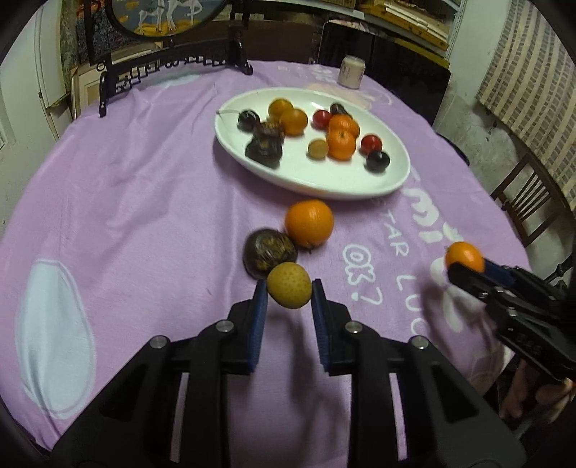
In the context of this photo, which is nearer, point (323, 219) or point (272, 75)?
point (323, 219)

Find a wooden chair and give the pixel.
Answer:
(529,202)

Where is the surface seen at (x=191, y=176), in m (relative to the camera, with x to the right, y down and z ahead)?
(-0.103, -0.055, 0.215)

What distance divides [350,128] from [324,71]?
46.6 centimetres

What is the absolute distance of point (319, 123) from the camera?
289 millimetres

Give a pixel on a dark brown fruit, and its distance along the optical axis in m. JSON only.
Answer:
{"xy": [268, 252], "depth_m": 0.155}

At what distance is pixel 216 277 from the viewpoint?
0.520 ft

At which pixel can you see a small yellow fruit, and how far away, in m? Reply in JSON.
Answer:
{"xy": [288, 289], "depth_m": 0.108}

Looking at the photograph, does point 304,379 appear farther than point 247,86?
No

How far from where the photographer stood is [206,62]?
429 mm

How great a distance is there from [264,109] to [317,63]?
3.385 ft

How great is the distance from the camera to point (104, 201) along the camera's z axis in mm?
176

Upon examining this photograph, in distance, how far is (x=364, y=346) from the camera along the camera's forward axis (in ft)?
0.200

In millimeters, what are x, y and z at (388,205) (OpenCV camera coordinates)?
(117, -26, 239)

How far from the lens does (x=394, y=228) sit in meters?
0.218

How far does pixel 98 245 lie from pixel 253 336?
179mm

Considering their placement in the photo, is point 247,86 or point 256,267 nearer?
point 256,267

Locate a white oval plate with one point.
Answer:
(334,183)

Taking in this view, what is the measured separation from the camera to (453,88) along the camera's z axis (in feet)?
3.376

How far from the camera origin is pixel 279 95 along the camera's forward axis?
0.316 m

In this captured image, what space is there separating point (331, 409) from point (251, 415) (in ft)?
0.176
